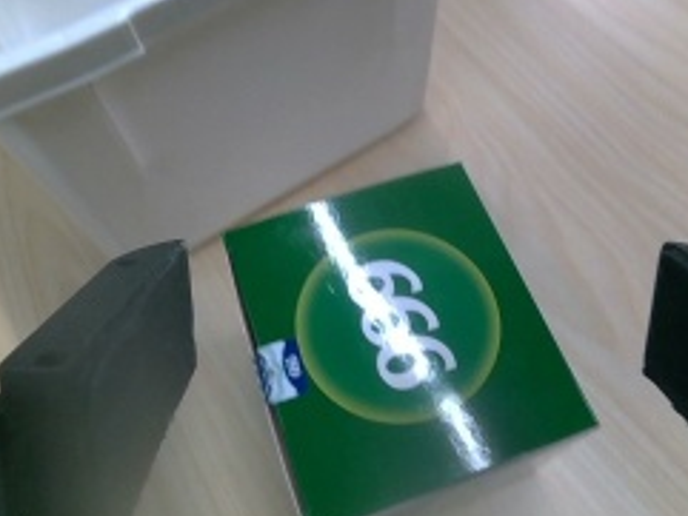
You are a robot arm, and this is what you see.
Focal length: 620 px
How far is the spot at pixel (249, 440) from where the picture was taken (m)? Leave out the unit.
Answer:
0.230
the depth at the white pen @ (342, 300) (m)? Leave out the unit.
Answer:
not visible
